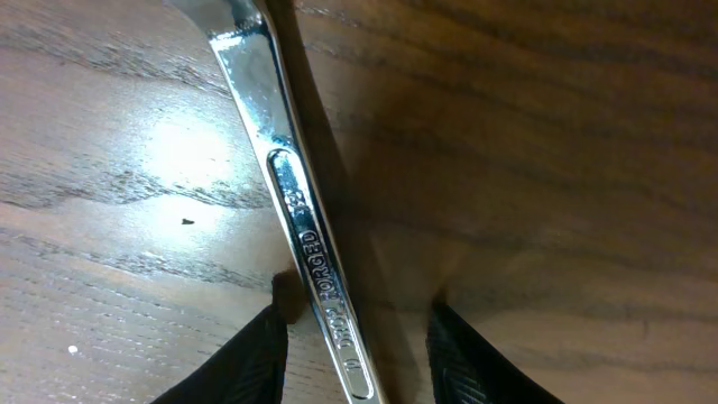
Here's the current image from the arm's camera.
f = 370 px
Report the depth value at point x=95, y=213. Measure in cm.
about 8.4 cm

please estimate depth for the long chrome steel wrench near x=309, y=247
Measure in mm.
about 83 mm

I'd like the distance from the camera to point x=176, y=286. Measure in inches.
about 3.7 in

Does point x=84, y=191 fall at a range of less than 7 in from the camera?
yes

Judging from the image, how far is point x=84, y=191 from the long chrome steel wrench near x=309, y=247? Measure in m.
about 0.052 m

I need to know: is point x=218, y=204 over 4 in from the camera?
no

